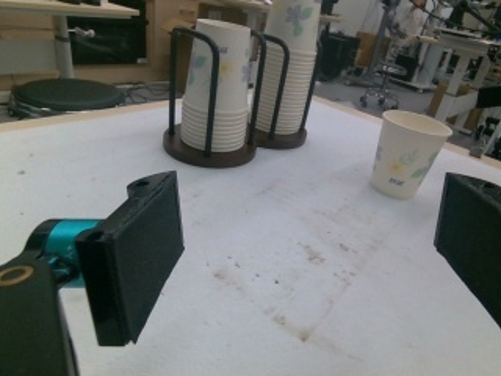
The depth of the single paper cup is 13.6in.
In real life, the single paper cup is about 3.8in long.
The estimated width of the single paper cup is 2.2in.
